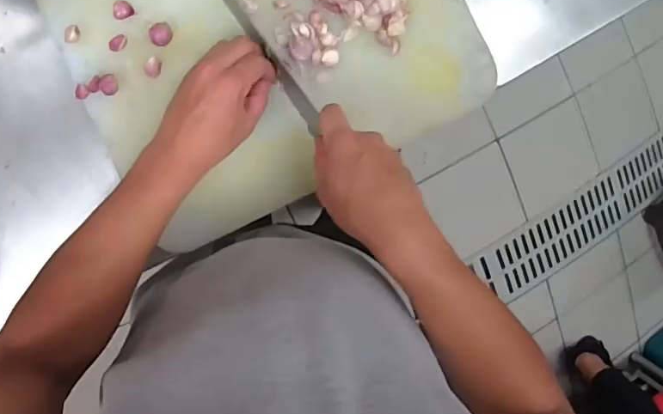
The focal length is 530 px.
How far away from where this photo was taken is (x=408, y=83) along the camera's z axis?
1.644ft

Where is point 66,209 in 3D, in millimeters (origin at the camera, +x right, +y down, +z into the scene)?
(-274, 7, 505)

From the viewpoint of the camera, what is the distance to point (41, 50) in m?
0.47

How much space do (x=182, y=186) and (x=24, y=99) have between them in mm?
225

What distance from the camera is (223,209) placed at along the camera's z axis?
49.5cm

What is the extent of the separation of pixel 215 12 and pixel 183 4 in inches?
1.29

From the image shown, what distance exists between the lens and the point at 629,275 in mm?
1564

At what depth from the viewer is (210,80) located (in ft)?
1.32

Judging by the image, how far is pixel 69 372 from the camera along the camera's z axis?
369mm

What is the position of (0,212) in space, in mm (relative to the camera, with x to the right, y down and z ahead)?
(-355, 13, 495)

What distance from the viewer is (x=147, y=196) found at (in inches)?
16.22

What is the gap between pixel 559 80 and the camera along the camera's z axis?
1.43 meters

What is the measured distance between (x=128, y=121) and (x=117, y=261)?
0.15m

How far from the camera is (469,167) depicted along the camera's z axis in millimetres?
1432

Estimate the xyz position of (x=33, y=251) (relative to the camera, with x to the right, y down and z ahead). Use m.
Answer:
(-0.318, 0.055, 0.507)

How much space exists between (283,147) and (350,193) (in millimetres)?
113
